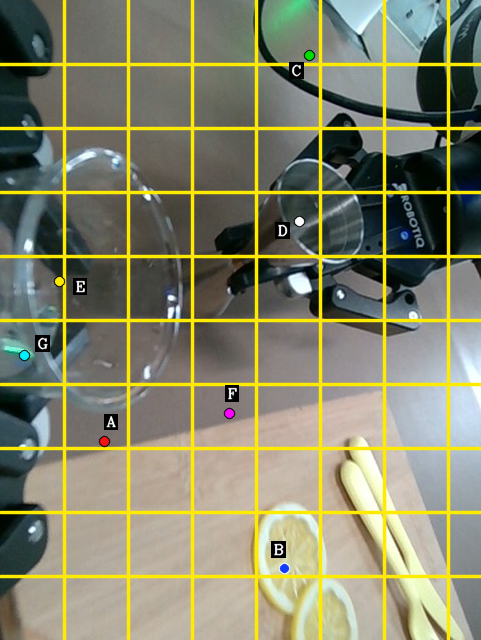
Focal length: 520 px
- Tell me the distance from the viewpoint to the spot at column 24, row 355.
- 104 millimeters
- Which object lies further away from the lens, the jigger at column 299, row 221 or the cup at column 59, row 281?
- The jigger
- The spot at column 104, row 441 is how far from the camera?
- 252 millimeters
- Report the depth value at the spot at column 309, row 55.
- 718 millimeters
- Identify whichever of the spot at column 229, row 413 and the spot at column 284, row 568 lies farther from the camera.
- The spot at column 229, row 413
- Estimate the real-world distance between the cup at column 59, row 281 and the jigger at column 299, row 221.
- 103 millimeters
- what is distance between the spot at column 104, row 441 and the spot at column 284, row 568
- 119 millimeters
